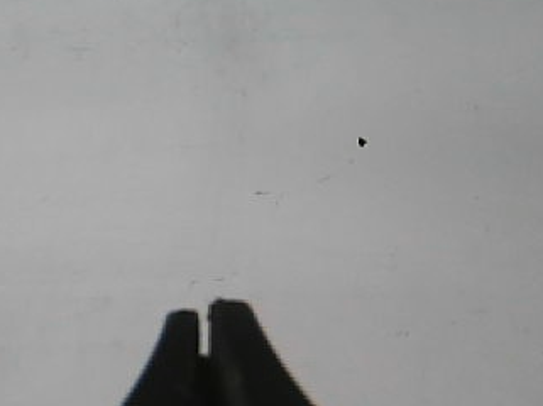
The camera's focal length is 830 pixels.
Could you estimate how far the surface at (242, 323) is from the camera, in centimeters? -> Depth: 10.9 cm.
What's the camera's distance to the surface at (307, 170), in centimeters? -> 41.3 cm from the camera.
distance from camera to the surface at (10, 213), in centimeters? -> 40.6 cm from the camera.
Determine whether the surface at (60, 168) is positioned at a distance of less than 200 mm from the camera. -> No
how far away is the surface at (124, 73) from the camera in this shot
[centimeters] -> Somewhere near 45.0 cm.
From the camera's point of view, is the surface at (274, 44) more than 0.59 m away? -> No
